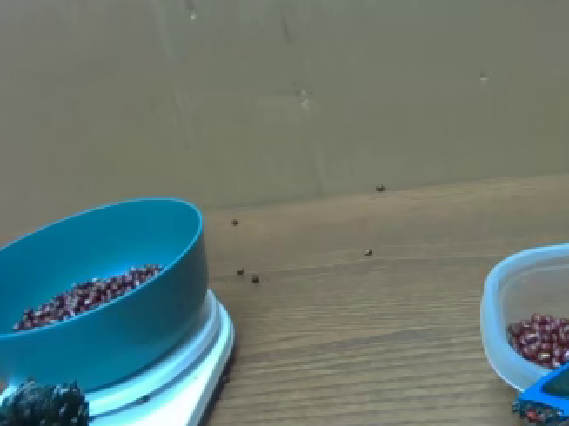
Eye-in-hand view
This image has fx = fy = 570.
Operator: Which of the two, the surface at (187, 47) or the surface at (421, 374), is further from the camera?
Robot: The surface at (187, 47), it's more distant.
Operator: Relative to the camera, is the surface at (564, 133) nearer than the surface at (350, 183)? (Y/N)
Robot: Y
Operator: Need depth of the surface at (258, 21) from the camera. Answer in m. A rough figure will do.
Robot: Looks like 0.59 m.
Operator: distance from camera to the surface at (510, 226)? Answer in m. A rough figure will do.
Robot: Around 0.49 m.
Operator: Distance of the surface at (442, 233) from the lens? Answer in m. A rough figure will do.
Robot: I'd estimate 0.51 m.
